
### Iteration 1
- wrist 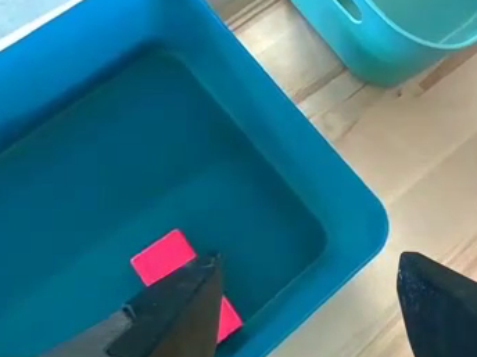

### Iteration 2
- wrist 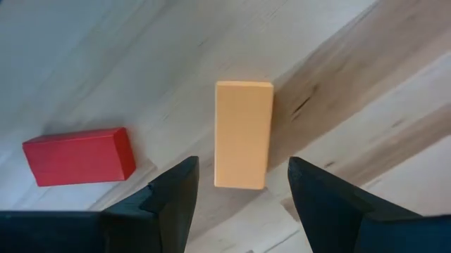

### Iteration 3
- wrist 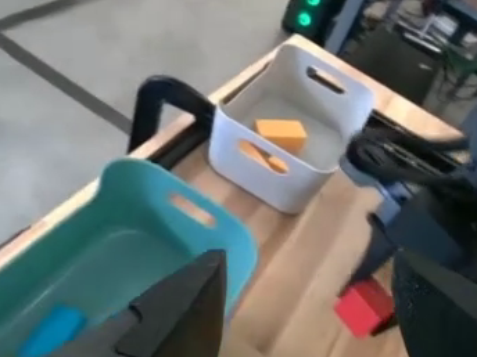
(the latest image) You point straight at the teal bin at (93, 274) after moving 159 mm left and 129 mm down.
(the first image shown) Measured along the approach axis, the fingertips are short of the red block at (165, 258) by 110 mm.
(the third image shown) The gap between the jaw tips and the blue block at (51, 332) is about 273 mm.
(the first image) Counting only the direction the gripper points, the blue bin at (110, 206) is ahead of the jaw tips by 147 mm.
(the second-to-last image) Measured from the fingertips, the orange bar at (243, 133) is 22 mm away.
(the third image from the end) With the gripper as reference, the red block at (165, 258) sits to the left.
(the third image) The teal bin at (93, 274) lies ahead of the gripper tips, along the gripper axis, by 222 mm.
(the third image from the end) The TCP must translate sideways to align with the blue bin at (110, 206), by 108 mm left.
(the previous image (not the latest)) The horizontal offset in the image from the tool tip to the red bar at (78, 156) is 100 mm left.
